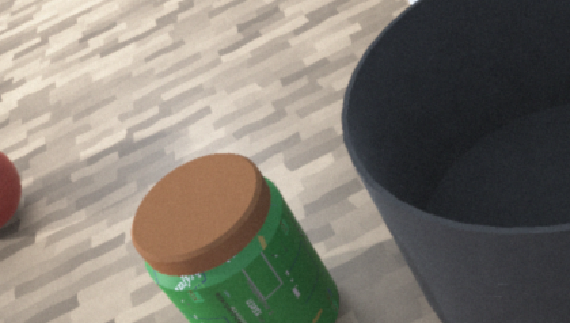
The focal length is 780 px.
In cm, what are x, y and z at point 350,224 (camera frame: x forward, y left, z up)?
(48.7, -4.1, -3.9)

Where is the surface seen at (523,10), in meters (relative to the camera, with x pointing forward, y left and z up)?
(0.436, -0.136, 0.087)

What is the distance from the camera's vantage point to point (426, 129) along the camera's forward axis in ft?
1.493

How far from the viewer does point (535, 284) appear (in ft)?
1.001

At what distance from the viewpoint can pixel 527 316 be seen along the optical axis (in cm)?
32.6

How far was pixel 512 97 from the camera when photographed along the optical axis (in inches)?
18.67

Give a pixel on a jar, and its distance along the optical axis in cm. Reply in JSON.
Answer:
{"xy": [236, 263], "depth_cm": 37.3}

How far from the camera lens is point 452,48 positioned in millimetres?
443

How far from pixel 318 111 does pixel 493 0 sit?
0.185 m

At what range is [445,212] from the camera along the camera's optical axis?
45.6 centimetres

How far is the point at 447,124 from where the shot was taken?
465mm

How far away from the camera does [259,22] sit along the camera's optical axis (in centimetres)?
71.1

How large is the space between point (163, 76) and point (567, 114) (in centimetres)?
37.1
